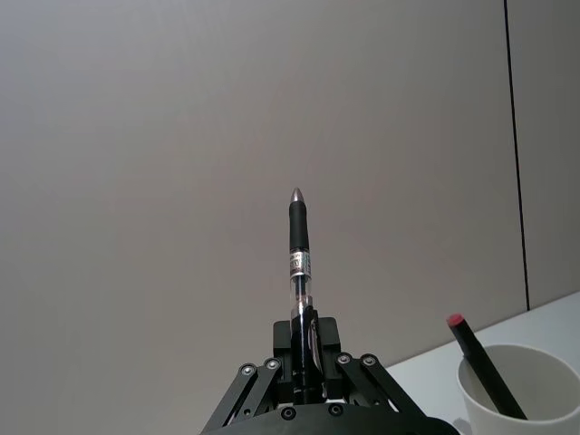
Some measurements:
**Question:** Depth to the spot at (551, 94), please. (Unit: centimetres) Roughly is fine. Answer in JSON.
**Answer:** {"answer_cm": 46}

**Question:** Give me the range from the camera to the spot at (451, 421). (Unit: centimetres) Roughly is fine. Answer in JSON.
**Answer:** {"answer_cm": 40}

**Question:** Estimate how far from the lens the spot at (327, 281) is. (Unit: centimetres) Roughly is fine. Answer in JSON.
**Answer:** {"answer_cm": 44}

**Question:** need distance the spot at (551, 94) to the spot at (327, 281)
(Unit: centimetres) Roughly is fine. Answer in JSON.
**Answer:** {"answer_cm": 38}

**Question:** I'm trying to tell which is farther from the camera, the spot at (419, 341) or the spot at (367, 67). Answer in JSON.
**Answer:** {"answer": "spot at (419, 341)"}

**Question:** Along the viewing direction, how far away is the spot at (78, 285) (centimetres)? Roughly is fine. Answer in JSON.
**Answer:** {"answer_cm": 37}

